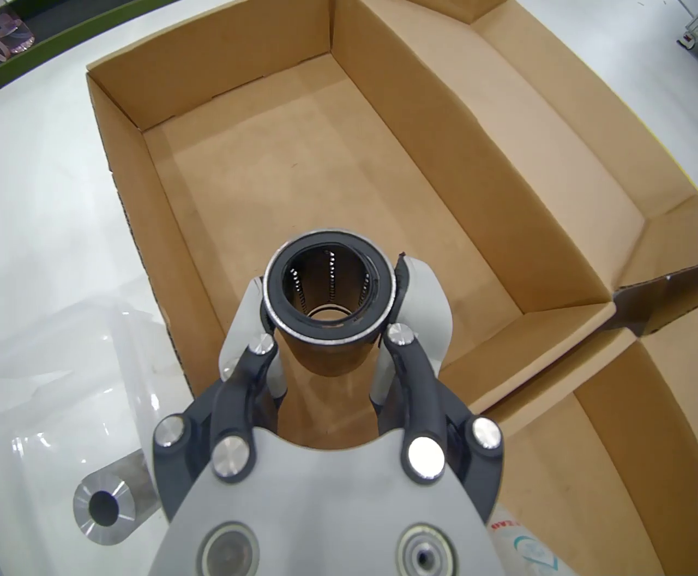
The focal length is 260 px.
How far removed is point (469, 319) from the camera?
187mm

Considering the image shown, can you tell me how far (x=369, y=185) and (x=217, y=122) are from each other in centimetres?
15.3

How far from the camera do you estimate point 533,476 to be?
15.9 centimetres

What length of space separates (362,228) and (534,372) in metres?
0.14

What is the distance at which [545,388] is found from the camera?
117 mm

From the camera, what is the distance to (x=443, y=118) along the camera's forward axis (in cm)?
17.5

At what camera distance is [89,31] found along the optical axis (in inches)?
20.29

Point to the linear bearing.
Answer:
(327, 354)

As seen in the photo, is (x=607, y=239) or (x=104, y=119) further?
(x=104, y=119)

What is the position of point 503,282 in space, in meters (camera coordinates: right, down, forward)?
(0.123, 0.006, 0.190)

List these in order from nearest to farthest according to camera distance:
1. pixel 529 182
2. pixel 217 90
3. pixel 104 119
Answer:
pixel 529 182 → pixel 104 119 → pixel 217 90

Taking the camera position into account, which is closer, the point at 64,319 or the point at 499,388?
the point at 499,388

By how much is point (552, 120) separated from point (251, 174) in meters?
0.30

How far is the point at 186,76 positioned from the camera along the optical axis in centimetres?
21.4

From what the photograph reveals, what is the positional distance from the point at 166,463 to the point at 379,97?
26.9 cm

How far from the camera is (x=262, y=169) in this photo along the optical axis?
22.2cm

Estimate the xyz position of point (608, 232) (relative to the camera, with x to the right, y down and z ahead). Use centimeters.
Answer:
(17.0, -2.6, 15.1)

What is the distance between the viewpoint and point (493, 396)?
0.378 ft
